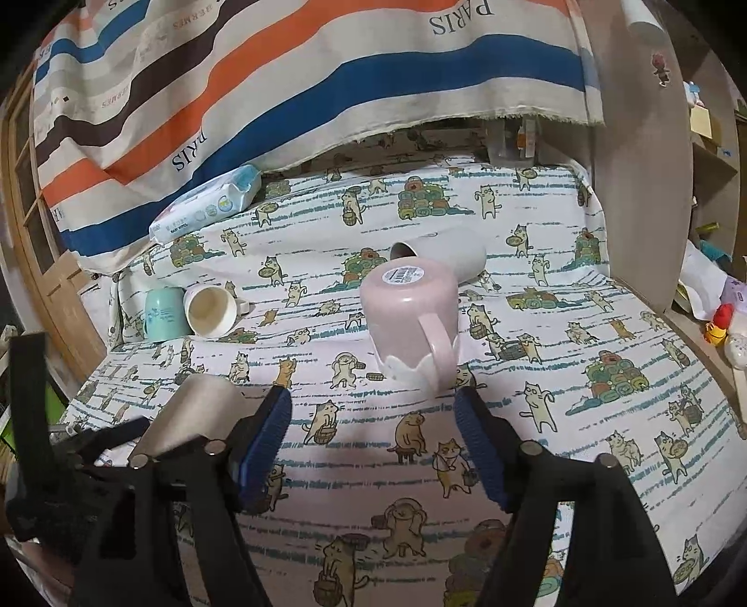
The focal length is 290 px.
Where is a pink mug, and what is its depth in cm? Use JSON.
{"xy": [411, 296], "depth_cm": 21.0}
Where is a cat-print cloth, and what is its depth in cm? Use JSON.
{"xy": [374, 509], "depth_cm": 15.8}
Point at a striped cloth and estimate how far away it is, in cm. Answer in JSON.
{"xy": [302, 81], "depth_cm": 29.7}
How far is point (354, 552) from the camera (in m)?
0.13
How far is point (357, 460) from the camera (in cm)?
19.2
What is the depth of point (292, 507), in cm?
16.4
